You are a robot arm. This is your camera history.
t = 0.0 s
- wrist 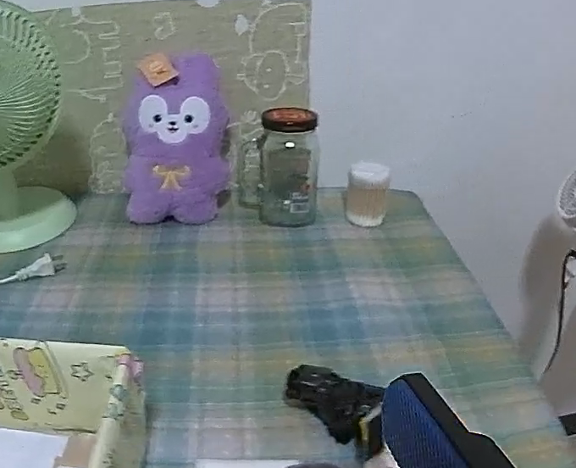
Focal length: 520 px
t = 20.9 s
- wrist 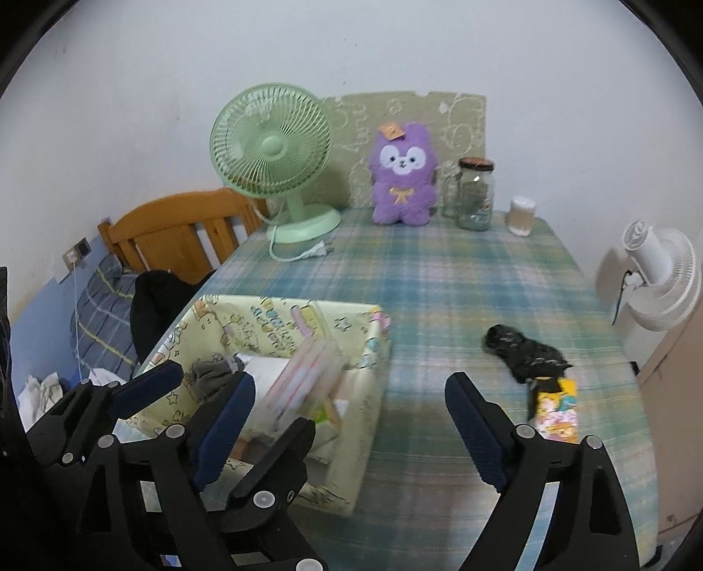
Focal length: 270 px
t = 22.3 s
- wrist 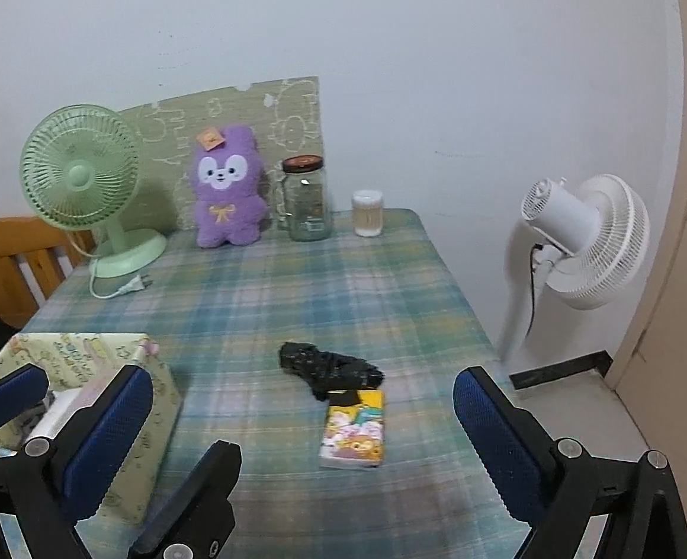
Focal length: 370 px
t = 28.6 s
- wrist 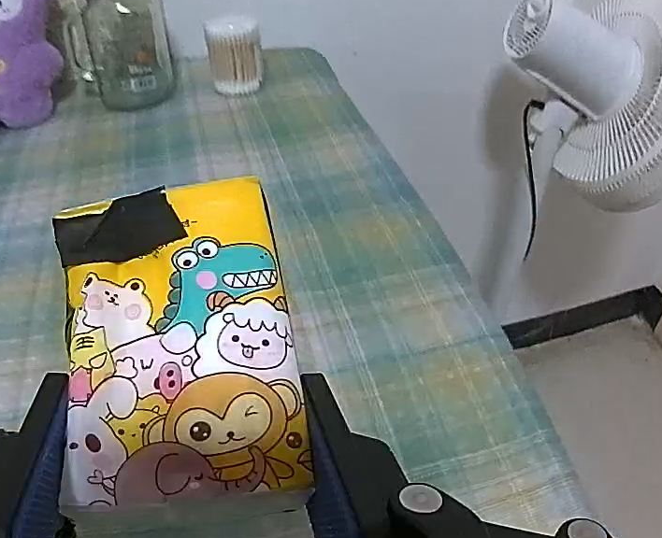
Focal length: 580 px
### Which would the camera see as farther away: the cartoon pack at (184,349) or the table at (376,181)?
The table.

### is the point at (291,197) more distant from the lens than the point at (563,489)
Yes.

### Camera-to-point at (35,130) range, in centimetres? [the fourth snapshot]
52.0 cm.

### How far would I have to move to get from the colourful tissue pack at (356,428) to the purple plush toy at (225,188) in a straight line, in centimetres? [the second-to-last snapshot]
47.0 cm.

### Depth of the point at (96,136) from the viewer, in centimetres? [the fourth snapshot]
50.1 cm.

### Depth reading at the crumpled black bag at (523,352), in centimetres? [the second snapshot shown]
23.5 cm.

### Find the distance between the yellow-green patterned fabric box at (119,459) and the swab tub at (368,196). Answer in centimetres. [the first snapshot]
48.5 cm.

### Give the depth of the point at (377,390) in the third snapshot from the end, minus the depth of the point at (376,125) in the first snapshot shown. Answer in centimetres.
-55.5 cm.

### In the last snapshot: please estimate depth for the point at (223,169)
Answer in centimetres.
45.0 cm.

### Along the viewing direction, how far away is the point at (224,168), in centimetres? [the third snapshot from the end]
39.8 cm.

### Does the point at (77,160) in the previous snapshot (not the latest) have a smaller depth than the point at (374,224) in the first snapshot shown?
Yes.

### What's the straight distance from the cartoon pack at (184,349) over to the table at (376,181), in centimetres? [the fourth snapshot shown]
34.7 cm.

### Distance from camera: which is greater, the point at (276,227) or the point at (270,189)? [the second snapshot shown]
The point at (276,227).

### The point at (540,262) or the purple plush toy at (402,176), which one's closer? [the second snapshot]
The point at (540,262).

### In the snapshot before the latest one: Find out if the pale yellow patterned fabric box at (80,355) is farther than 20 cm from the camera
Yes.

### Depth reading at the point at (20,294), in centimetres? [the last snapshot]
34.2 cm.

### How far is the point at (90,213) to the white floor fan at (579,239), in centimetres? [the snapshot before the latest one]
88.6 cm.

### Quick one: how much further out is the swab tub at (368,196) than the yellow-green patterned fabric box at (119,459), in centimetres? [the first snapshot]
40.6 cm.

